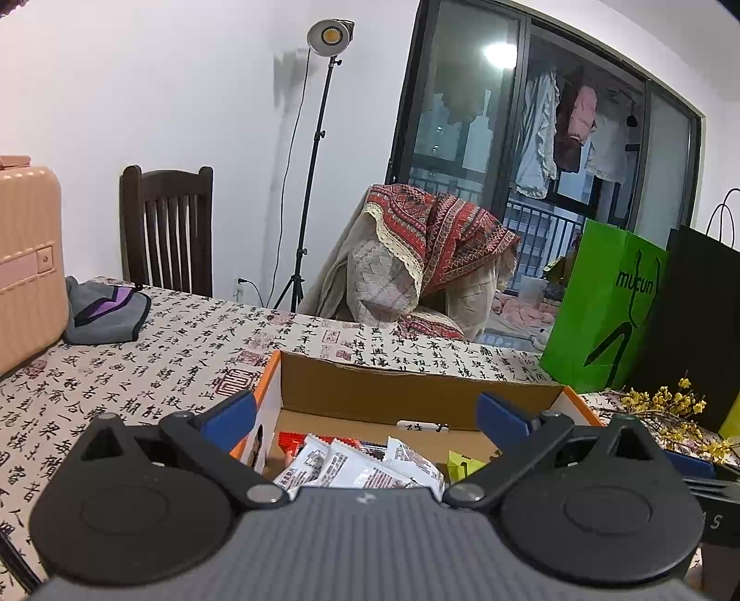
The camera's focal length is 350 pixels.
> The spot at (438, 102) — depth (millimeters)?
Depth: 1696 millimeters.
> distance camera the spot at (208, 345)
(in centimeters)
That's 43.8 centimeters.
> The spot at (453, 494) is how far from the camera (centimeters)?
Looks like 6.0 centimeters.
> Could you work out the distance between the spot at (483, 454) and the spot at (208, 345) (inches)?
14.6 inches
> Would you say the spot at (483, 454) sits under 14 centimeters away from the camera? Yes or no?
no
